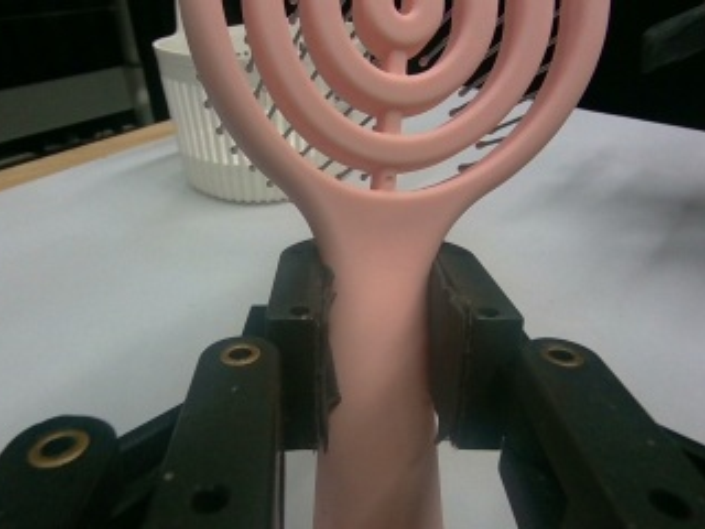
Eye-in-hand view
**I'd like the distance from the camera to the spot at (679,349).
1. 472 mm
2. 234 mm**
2

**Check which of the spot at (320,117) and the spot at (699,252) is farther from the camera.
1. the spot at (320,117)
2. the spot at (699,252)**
2

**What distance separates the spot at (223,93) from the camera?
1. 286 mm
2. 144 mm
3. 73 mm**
3

